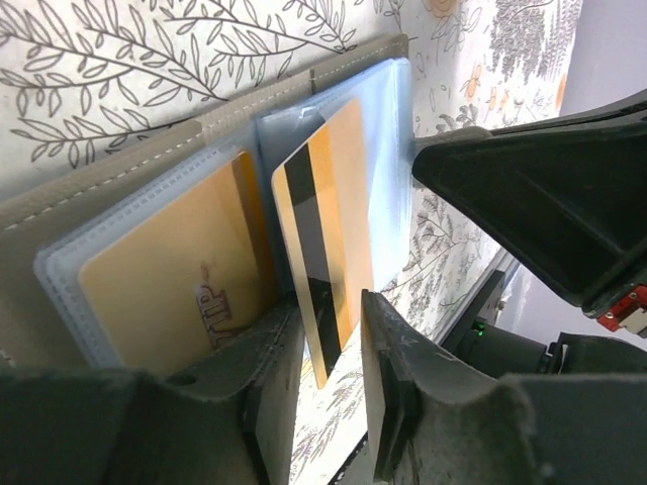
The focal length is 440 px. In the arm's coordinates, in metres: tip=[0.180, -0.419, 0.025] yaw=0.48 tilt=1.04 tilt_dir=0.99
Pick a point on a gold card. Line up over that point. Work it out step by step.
Gold card: pixel (181, 283)
Going straight down, the gripper lands at: (333, 301)
Gap right in the image ~ -0.054 m
Gap up in the image ~ 0.030 m
Image right, in the arm's axes = (cos(yaw), sin(yaw)) = (cos(0.48), sin(0.48)) = (0.887, 0.462)
Image up, in the arm's axes = (-sin(yaw), cos(yaw)) = (-0.462, 0.887)
Move = gap right * image right + gap up * image up = -0.054 * (0.887, 0.462) + 0.030 * (-0.462, 0.887) = (-0.062, 0.002) m
New position = tip + move = (0.180, -0.419) + (-0.062, 0.002) = (0.118, -0.417) m
Distance to move = sqrt((-0.062)**2 + 0.002**2) = 0.062 m
Lined up before the move (within 0.02 m)? 0.062 >= 0.02, so no
